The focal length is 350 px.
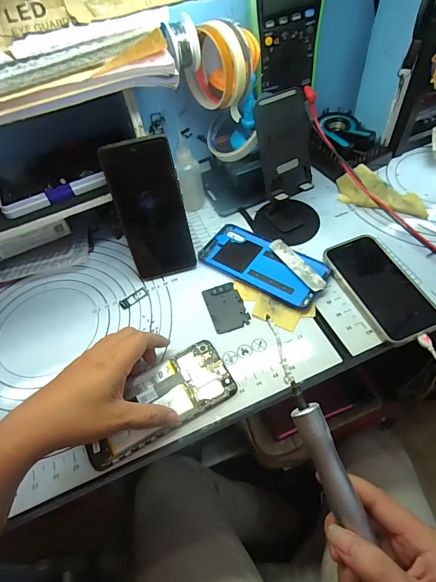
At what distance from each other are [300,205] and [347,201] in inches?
2.64

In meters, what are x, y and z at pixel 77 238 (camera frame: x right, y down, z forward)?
(-0.198, -0.073, 0.507)

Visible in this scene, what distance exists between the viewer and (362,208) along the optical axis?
505 millimetres

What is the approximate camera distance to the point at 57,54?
0.321 meters

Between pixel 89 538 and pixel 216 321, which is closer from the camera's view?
pixel 216 321

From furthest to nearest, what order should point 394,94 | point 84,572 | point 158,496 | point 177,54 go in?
point 84,572 > point 158,496 > point 394,94 > point 177,54

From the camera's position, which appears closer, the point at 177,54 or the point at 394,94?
the point at 177,54

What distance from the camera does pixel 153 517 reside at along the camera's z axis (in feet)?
1.798

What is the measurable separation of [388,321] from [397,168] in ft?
0.874

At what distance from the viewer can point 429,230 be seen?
472 millimetres

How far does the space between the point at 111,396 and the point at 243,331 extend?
0.165m

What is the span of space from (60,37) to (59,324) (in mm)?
292

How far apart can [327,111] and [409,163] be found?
0.153 metres

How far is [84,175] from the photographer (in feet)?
1.397

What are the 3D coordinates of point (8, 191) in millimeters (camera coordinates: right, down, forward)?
(-249, -117, 432)

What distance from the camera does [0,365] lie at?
414mm

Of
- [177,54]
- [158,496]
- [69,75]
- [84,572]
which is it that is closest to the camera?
[69,75]

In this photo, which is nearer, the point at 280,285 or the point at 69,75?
the point at 69,75

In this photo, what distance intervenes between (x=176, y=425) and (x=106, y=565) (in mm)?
644

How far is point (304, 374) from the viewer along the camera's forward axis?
374mm

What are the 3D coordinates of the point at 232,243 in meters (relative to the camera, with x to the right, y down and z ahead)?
(0.020, -0.064, 0.488)

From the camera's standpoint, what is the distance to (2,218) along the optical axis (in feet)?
1.350

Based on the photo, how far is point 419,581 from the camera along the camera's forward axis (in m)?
0.223
